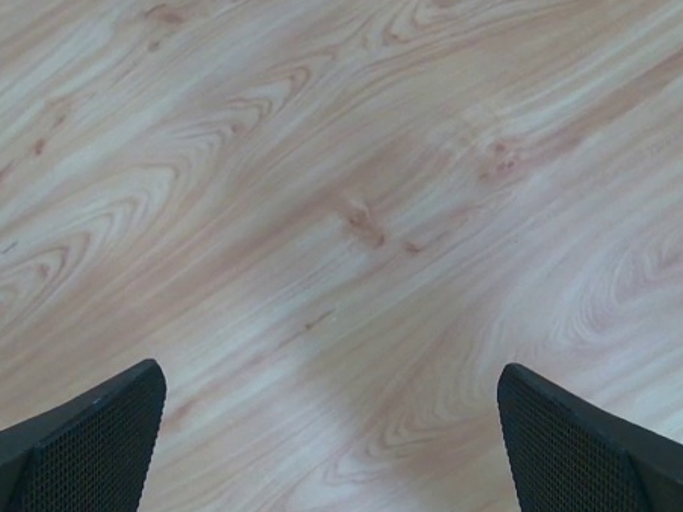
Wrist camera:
<question>I need the actual distance from the spot at <662, 15> to the spot at <466, 243>, not the on-screen one. Use millimeters. Digits only.</question>
<answer>175</answer>
<question>Depth reading at the spot at <159, 3> (millimeters)? Digits only.</question>
<answer>374</answer>
<question>distance camera the spot at <310, 323>
Use millimeters. Digits only.</question>
<answer>350</answer>
<question>i need the depth for the spot at <463, 304>
Use millimeters. Digits only.</question>
<answer>345</answer>
<question>Now find how far the spot at <310, 323> is from the spot at <463, 304>. Use millimeters. Digits only.</question>
<answer>90</answer>
<question>Judge whether the spot at <466, 243> lies more than 540 mm away from the camera. (Y/N)</question>
<answer>N.</answer>
<question>What distance separates the spot at <345, 461> from the camera (millimeters)? Digits only.</question>
<answer>341</answer>
<question>At what distance from the camera does the spot at <662, 15> appear (millimeters)? Digits only.</question>
<answer>352</answer>
